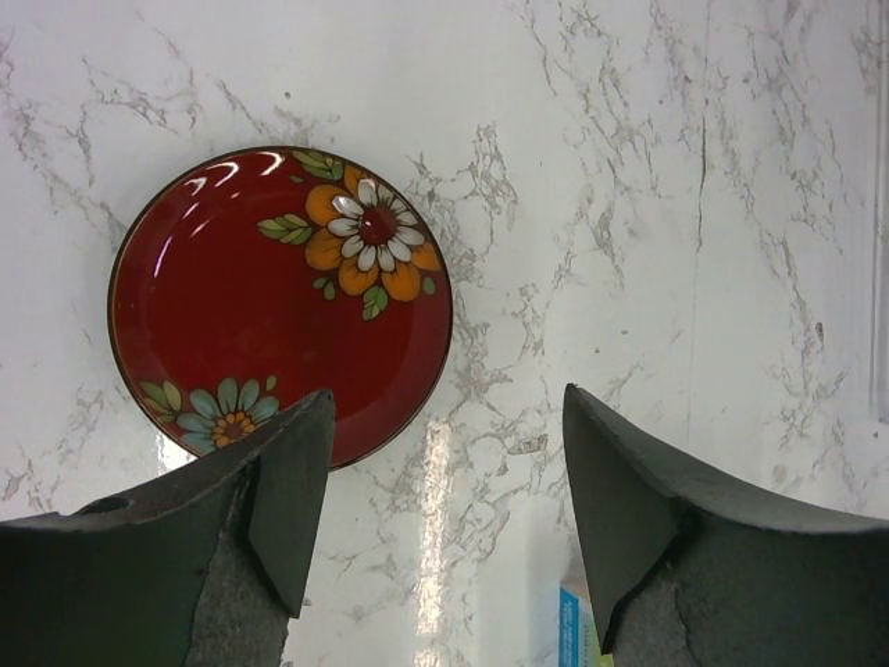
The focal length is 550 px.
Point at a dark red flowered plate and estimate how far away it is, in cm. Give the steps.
Position in the image: (279, 277)
Opposite edges: (111, 290), (450, 318)
Size in the image = sqrt((450 - 111)^2 + (318 - 290)^2) = 340 px
Physical size ≈ 15.6 cm
Distance from the camera = focal length * physical size / size in the image = 550 * 15.6 / 340 = 25.2 cm
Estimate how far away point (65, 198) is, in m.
0.25
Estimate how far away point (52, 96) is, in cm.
24.7
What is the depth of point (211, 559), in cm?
7.5
